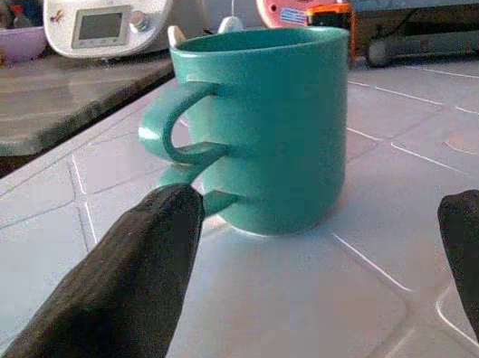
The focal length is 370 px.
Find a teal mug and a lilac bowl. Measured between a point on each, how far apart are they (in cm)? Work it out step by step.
Teal mug: pixel (260, 93), depth ≈ 14.5 cm
Lilac bowl: pixel (21, 43), depth ≈ 84.6 cm
Difference in the image plane ≈ 67.7 cm
Depth difference = 84.6 - 14.5 = 70.1 cm
Distance = sqrt(difference in the image plane^2 + depth difference^2) = sqrt(67.7^2 + 70.1^2) = 97.5 cm
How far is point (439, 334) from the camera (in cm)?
13.2
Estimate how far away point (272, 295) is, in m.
0.15
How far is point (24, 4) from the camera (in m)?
0.92
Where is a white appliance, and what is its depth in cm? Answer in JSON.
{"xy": [103, 19], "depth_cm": 70.7}
